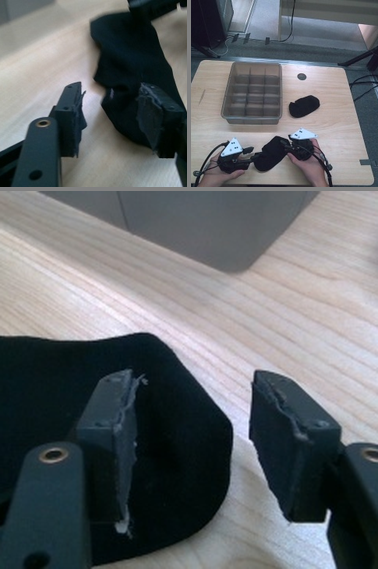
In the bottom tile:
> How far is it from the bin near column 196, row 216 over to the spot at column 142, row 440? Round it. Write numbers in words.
Ten centimetres.
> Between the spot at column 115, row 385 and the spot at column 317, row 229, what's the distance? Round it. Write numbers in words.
Fifteen centimetres.
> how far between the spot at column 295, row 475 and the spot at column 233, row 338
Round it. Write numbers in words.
Eight centimetres.
